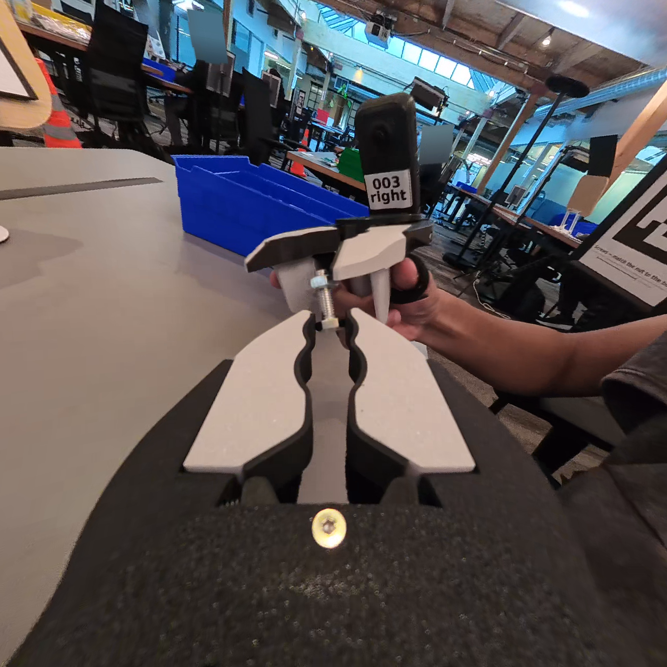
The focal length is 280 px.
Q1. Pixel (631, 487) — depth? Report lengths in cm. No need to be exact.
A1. Close to 25 cm.

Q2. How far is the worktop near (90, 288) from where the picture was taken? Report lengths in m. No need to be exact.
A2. Around 0.28 m.

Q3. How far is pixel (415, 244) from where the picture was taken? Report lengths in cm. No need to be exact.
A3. I'd estimate 17 cm.

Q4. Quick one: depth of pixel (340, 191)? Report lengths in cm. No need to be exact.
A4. About 171 cm from the camera.

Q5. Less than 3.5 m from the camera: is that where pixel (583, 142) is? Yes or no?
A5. no

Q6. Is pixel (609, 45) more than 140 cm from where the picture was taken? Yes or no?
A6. yes

